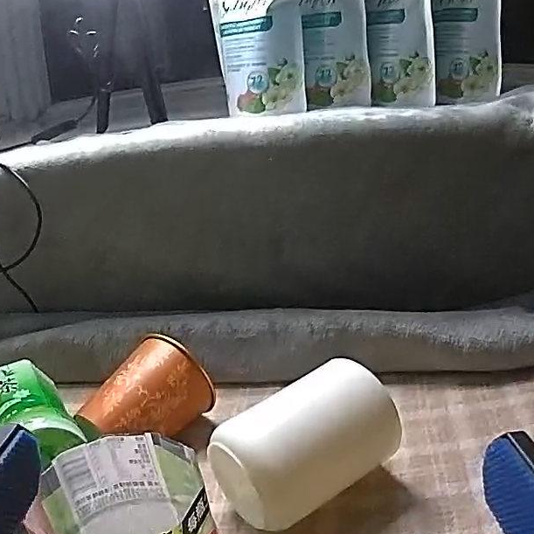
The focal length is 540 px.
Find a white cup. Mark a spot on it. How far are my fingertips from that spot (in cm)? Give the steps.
Where the fingertips would meet: at (261, 429), depth ≈ 12.9 cm
White cup: at (280, 459), depth ≈ 26.8 cm
Ahead = object depth − fingertip depth = 26.8 − 12.9 = 13.9 cm
Right of the fingertips ≈ 1.1 cm
Down from the fingertips ≈ 5.6 cm
Distance = √(ahead² + right² + down²) = √(13.9² + 1.1² + 5.6²) = 15.0 cm
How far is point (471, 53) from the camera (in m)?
0.48
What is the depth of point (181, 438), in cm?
38.2
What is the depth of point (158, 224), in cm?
44.7
